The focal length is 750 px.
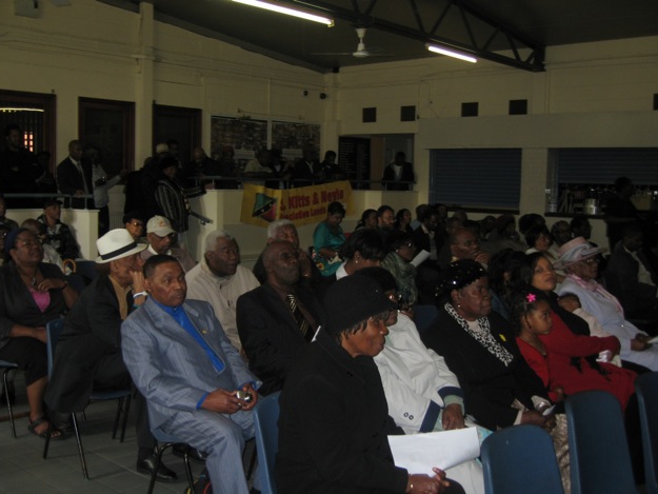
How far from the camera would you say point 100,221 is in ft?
34.1

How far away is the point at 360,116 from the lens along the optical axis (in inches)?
594

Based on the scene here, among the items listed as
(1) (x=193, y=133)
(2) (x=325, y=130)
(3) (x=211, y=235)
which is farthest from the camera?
(2) (x=325, y=130)

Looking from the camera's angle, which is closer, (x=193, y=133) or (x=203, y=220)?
(x=203, y=220)

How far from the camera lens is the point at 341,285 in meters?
2.68

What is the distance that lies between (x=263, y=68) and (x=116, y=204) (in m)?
4.01

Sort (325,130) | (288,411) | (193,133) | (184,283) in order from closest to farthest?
(288,411) → (184,283) → (193,133) → (325,130)

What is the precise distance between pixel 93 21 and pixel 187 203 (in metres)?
3.30

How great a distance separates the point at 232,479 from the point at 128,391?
1.34m

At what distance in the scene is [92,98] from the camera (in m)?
11.4

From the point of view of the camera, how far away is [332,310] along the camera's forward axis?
263cm

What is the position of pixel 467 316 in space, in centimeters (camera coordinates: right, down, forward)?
(70, 35, 377)

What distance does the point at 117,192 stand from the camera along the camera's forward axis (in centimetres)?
1157

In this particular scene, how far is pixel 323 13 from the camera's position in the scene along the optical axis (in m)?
8.40

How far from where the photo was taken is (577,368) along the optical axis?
13.7 ft

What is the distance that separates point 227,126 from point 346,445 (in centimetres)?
1137

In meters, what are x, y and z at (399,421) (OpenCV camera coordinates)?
(0.31, 0.77, 3.32)

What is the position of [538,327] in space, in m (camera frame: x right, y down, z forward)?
(1.10, 0.42, 3.94)

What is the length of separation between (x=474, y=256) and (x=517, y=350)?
6.38ft

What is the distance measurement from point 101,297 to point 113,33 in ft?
27.1

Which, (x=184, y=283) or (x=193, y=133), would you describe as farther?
(x=193, y=133)

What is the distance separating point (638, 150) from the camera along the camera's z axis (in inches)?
485

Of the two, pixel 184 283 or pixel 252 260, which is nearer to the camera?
pixel 184 283
